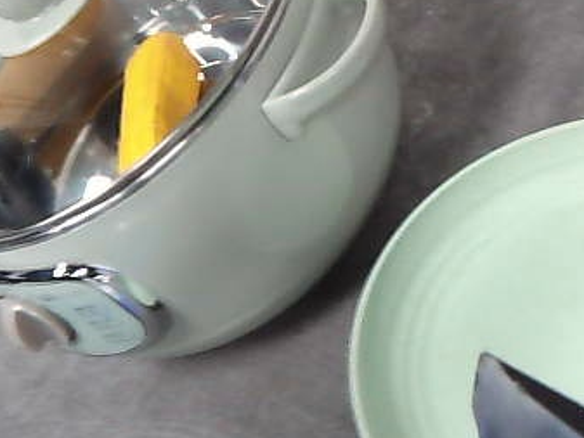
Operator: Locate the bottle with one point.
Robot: can't see any bottle
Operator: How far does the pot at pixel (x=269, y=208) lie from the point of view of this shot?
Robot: ~13 in
